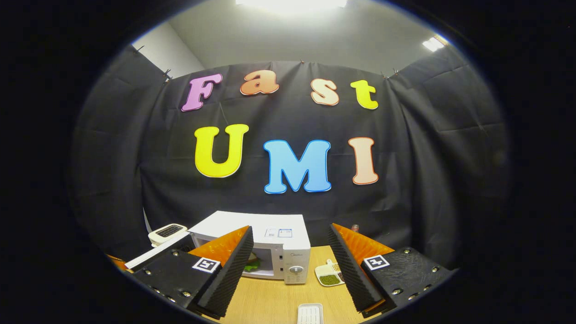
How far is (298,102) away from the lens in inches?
29.68

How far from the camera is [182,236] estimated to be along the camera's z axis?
1.032 ft

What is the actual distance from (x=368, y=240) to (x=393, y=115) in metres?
1.027

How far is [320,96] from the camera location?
2.526 feet

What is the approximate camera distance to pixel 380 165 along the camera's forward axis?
74.5cm

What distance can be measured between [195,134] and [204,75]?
1.665 feet

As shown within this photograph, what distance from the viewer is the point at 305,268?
0.339 meters

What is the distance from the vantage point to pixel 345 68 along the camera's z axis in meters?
0.809

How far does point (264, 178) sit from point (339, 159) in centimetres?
39.8

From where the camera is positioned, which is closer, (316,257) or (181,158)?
(316,257)

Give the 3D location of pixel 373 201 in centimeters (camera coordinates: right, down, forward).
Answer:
(49.4, 25.6, 71.3)

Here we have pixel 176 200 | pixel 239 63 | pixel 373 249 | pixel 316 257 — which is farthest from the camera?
pixel 239 63

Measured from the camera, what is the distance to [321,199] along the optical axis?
709 mm

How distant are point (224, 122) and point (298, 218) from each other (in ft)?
2.133

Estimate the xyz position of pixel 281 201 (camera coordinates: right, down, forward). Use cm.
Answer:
(-3.3, 21.9, 70.0)

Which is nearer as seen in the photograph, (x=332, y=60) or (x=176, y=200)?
(x=176, y=200)

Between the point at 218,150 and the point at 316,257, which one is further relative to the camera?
the point at 218,150

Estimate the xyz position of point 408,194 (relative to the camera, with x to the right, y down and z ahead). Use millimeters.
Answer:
(753, 221, 663)

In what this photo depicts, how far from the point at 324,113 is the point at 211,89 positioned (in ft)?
2.341

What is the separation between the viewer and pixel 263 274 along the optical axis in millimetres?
384

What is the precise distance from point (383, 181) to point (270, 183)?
0.655m

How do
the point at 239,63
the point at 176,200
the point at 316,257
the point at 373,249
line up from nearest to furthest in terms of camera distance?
the point at 373,249, the point at 316,257, the point at 176,200, the point at 239,63

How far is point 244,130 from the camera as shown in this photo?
710mm
